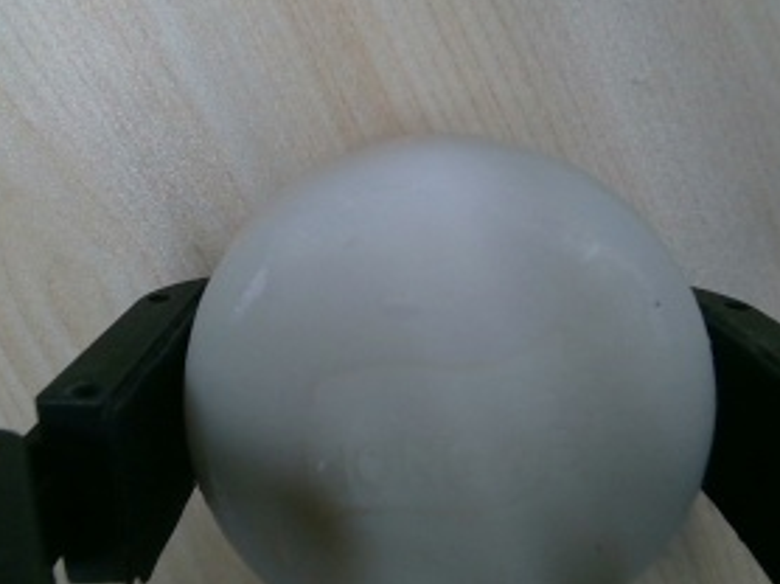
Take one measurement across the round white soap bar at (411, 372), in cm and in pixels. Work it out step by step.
Actual span ≈ 6.1 cm
Edge pixels: (189, 372), (711, 372)
Span in pixels = 711 − 189 = 522 px
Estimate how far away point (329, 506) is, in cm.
6.8
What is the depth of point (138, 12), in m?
0.096
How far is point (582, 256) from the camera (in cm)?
6.6
